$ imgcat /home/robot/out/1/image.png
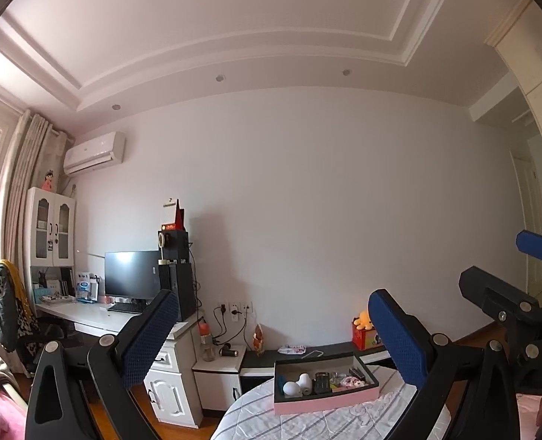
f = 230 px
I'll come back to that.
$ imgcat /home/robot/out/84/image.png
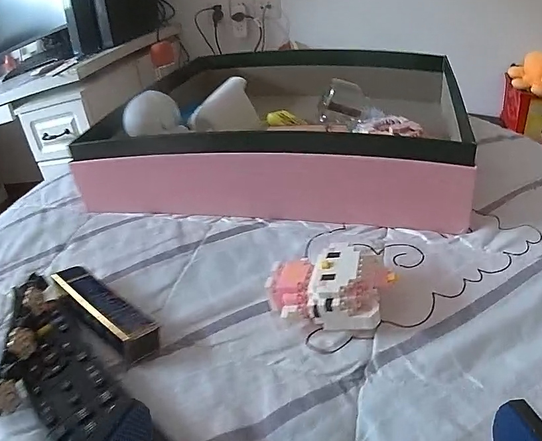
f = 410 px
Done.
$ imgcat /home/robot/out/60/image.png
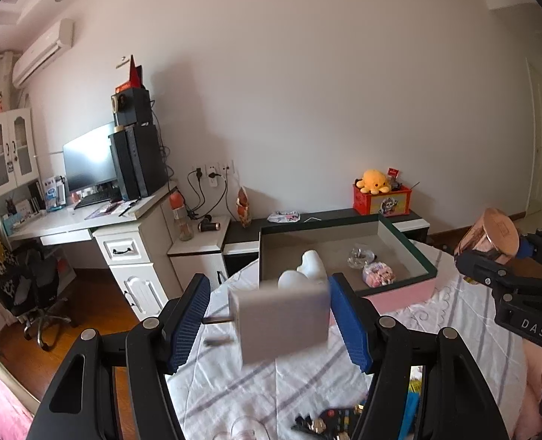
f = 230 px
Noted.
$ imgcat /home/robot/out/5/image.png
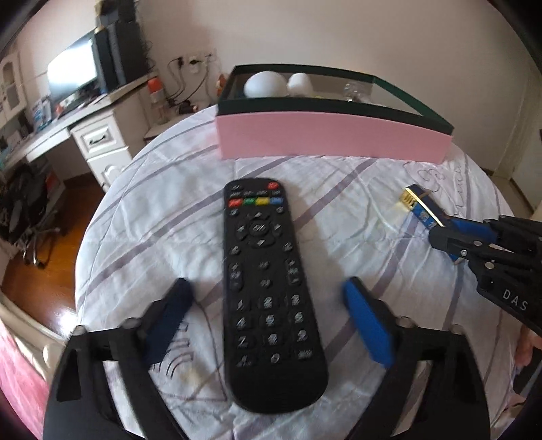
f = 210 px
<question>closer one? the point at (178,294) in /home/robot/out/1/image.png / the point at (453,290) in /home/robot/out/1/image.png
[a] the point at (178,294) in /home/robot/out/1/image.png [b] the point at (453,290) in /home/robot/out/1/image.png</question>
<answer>a</answer>
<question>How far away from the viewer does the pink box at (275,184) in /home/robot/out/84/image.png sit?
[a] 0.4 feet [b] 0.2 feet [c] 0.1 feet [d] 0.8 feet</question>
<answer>d</answer>
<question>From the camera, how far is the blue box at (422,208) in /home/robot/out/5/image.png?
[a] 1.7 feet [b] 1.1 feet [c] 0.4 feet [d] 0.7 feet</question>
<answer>c</answer>
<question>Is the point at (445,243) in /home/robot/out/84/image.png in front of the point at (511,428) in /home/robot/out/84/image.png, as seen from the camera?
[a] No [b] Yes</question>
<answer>a</answer>
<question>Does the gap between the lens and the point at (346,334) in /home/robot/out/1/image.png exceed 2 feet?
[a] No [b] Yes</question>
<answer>b</answer>
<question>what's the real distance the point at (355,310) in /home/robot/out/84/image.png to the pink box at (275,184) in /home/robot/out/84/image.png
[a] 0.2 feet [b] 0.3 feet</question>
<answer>b</answer>
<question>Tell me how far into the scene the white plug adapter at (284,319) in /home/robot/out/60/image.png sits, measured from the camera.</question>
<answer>0.3 feet.</answer>
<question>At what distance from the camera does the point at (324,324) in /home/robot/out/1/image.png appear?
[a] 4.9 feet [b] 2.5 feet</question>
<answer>a</answer>
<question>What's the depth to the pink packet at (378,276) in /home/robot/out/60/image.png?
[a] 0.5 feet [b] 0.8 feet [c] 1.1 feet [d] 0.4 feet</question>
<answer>c</answer>
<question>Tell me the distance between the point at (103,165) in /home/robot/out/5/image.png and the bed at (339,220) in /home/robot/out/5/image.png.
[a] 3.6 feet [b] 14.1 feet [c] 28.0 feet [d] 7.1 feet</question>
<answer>a</answer>
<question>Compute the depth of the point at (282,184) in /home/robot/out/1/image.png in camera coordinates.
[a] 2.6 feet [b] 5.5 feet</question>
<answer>b</answer>
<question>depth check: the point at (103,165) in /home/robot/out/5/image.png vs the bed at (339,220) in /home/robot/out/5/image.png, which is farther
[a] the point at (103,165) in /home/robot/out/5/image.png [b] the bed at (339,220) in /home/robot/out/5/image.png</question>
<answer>a</answer>
